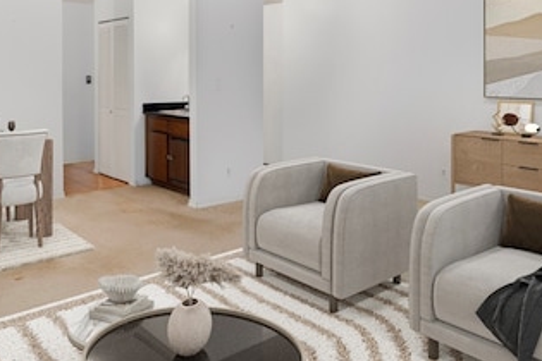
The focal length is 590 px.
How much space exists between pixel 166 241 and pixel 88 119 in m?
4.78

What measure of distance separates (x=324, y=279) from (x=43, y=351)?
5.02 ft

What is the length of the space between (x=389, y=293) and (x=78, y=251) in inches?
93.8

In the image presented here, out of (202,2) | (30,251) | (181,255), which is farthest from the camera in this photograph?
(202,2)

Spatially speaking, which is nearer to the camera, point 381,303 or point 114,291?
point 114,291

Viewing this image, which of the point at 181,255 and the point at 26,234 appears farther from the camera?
the point at 26,234

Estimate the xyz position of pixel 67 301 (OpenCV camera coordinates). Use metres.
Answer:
(-1.22, 0.72, 3.57)

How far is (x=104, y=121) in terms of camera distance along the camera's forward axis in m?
7.92

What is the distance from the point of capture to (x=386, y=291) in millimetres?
3780

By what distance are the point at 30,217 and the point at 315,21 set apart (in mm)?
4285

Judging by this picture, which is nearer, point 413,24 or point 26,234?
point 26,234

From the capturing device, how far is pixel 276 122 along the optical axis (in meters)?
8.60

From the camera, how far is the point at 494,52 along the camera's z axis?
5.74m

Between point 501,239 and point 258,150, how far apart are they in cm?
373

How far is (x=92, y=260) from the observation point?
4.39m

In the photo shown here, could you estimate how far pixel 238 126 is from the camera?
6386mm

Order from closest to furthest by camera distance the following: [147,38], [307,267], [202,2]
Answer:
[307,267] < [202,2] < [147,38]

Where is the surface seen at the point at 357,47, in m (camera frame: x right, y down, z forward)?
(1.02, -1.60, 7.02)

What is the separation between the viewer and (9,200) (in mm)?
4608

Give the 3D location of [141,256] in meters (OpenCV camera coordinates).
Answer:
(-0.98, 0.57, 4.49)

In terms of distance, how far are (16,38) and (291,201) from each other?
3.81m

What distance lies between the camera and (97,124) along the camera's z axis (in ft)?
26.5

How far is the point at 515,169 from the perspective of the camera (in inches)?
207
